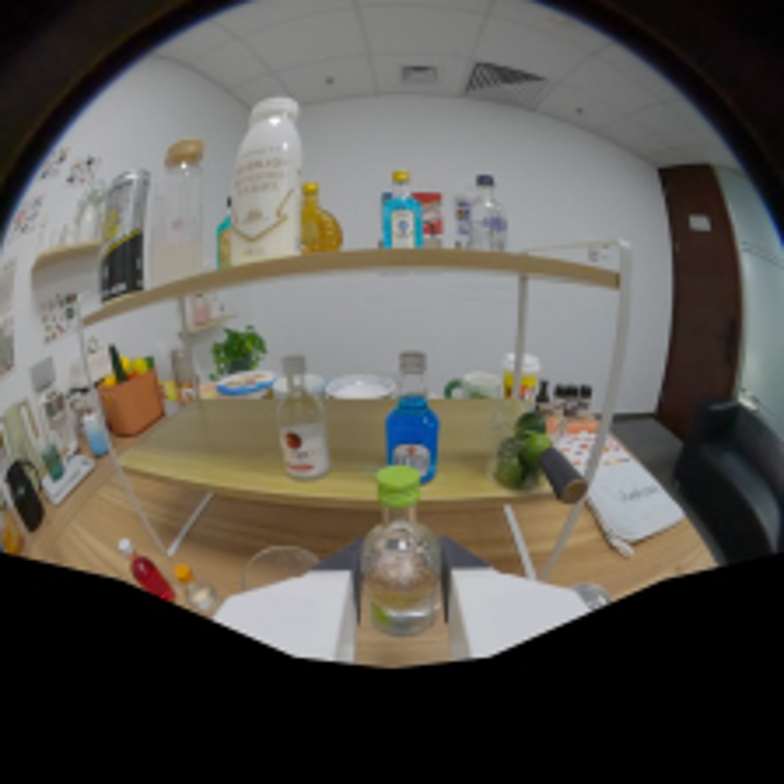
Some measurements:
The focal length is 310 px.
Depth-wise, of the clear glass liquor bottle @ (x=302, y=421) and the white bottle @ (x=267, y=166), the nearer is the white bottle.
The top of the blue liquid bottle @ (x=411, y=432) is 254 millimetres above the table.
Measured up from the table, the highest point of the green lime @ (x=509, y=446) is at 198 millimetres.
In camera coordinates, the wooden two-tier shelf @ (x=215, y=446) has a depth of 285 millimetres.
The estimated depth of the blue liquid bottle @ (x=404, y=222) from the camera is 250 millimetres.
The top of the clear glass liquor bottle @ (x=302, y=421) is 251 millimetres above the table.
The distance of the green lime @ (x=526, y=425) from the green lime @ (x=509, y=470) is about 37 millimetres.
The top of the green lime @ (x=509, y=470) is 182 millimetres above the table.
